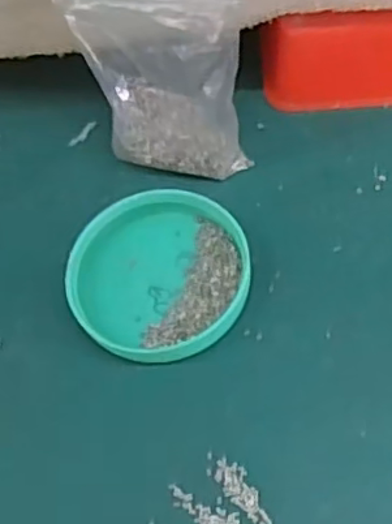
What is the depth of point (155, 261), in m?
0.267
